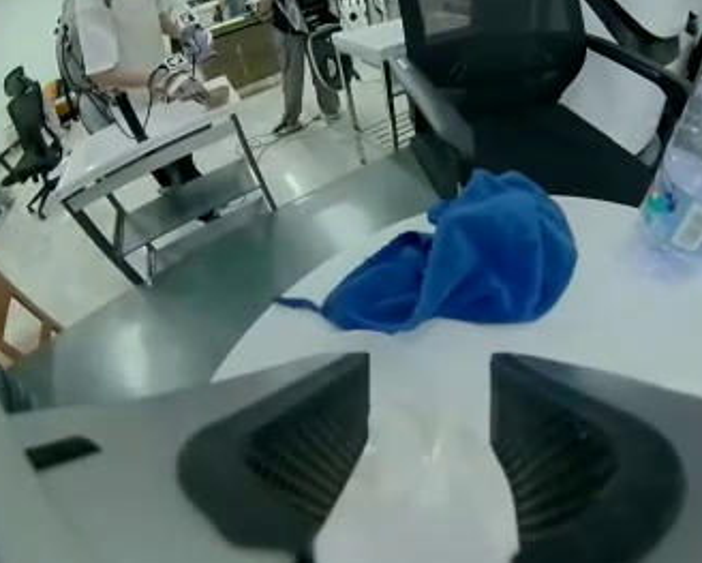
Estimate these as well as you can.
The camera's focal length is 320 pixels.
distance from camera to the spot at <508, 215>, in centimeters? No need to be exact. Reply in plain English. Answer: Measured from the camera, the spot at <508, 215> is 20 cm away.
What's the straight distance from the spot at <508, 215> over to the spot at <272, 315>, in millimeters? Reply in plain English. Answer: From the spot at <508, 215> to the spot at <272, 315> it is 187 mm.
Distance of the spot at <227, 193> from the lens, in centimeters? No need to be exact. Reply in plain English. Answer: In this image, the depth of the spot at <227, 193> is roughly 125 cm.
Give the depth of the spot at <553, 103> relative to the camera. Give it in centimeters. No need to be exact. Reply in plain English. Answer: The z-distance from the camera to the spot at <553, 103> is 67 cm.
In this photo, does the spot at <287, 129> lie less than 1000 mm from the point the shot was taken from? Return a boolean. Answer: false
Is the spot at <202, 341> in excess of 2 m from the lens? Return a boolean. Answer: false
